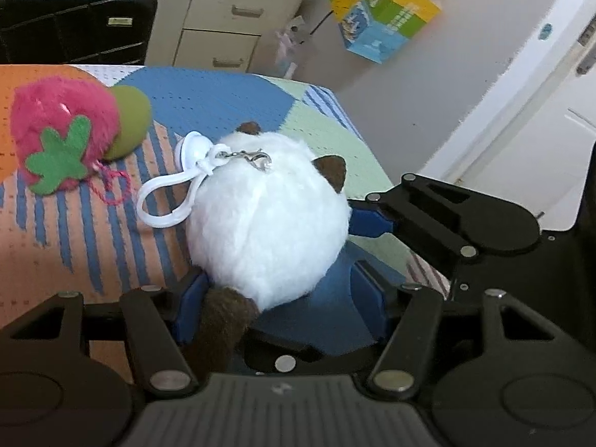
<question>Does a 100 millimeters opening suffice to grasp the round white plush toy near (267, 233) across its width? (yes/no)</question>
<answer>yes</answer>
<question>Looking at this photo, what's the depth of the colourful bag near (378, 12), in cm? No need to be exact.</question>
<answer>Around 68 centimeters.</answer>
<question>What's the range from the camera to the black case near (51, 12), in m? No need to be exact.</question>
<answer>The black case near (51, 12) sits about 0.56 meters away.</answer>
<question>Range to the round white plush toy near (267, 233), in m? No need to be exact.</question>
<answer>The camera is 0.14 meters from the round white plush toy near (267, 233).</answer>
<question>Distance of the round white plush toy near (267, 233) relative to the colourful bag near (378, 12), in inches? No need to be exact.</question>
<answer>27 inches</answer>
